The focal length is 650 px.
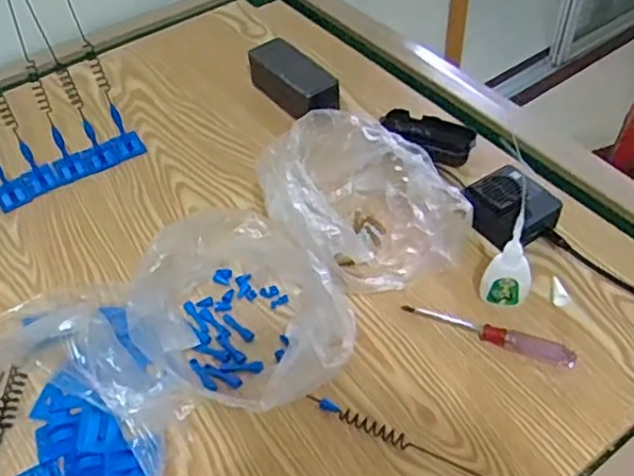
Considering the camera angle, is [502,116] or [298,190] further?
[502,116]

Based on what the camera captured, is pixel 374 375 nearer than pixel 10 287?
Yes

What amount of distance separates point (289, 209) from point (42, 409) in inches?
10.74

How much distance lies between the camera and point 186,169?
74.9 cm

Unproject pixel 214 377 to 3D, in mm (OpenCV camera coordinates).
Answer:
(-89, 121, 561)

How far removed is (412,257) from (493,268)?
0.295 ft

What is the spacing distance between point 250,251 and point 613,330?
13.47 inches

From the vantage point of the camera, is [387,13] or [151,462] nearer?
[151,462]

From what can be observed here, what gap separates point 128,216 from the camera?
70.5 centimetres

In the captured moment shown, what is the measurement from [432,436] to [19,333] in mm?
382

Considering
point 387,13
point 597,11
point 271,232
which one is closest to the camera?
point 271,232

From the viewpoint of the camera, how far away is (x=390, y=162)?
0.67 meters

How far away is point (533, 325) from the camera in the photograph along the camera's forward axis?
582mm

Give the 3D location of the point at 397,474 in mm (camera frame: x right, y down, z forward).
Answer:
(62, 183, 501)

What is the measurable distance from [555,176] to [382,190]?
210 millimetres

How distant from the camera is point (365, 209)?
27.09 inches

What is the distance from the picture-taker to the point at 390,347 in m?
0.57

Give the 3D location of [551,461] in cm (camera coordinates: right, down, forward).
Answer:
(18.2, 17.4, 50.2)

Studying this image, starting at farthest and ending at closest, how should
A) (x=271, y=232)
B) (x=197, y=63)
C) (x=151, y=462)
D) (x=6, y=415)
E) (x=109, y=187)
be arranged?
(x=197, y=63) > (x=109, y=187) > (x=271, y=232) > (x=6, y=415) > (x=151, y=462)

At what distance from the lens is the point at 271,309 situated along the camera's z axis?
0.61m

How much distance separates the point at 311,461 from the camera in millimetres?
509

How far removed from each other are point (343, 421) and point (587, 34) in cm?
189.0

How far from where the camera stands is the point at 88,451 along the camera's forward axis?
1.685 feet
